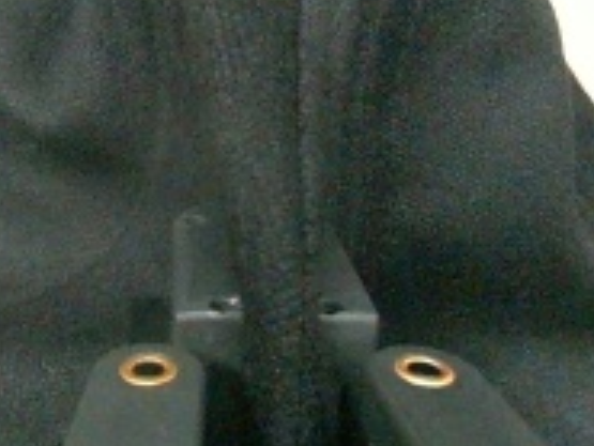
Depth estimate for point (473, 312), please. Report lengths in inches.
about 5.9 in
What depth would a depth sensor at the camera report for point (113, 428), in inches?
about 2.5 in
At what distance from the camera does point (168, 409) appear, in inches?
about 2.6 in
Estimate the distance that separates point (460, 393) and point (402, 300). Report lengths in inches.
about 2.9 in
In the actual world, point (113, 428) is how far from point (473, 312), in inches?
about 3.9 in
